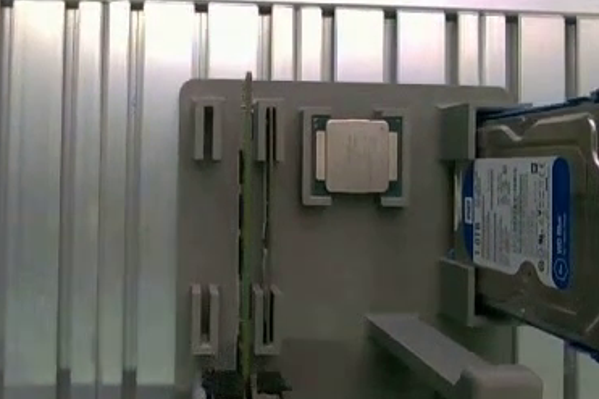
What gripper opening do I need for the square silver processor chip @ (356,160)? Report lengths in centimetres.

4.7 cm.

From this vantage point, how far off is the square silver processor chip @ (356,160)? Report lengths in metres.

0.375 m.

